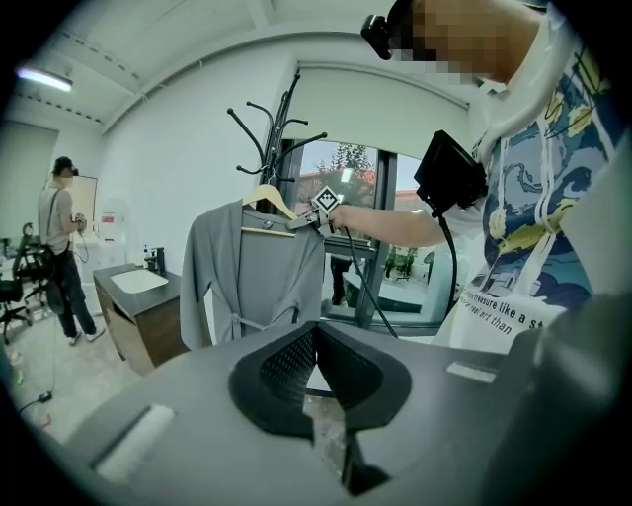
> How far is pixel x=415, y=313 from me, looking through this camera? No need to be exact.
45 inches
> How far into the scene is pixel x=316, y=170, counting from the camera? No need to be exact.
38 inches
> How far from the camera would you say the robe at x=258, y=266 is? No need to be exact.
19 inches
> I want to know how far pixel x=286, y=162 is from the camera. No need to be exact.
38 inches
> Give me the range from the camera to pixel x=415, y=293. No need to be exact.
44 inches
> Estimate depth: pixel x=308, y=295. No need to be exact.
21 inches
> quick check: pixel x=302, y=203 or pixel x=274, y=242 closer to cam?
pixel x=274, y=242
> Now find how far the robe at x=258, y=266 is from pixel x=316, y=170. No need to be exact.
32 inches
